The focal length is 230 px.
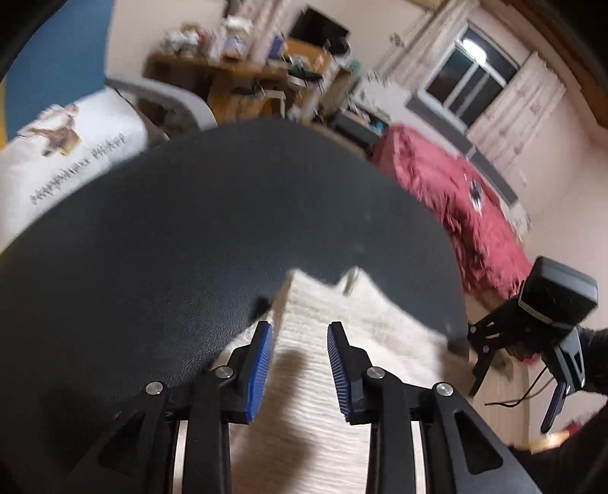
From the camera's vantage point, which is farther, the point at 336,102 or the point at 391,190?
the point at 336,102

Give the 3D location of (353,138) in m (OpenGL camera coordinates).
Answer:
(0.584, 1.351, -2.180)

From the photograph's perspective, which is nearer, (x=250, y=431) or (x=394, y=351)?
(x=250, y=431)

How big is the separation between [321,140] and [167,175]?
36.1 centimetres

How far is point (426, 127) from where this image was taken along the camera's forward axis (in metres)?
1.98

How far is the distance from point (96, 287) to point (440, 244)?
0.55m

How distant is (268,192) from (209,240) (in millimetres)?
114

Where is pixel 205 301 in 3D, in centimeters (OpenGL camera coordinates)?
(-7.5, -2.9, -17.7)

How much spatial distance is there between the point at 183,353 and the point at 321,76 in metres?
1.84

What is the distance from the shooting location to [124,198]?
19.2 centimetres

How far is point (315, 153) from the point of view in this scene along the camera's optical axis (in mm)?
415

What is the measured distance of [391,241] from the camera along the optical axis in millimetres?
343

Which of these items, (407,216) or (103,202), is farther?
(407,216)

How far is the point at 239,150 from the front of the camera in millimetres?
320

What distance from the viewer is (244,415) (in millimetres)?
61

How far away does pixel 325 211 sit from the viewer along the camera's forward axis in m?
0.31

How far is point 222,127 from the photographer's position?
347mm

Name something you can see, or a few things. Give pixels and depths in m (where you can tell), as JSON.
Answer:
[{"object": "cluttered wooden desk", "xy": [247, 76], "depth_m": 0.709}, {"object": "white printed cushion", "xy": [68, 151]}, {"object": "round black table", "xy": [189, 247], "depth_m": 0.198}, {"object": "red cover", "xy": [456, 198], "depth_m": 0.774}]
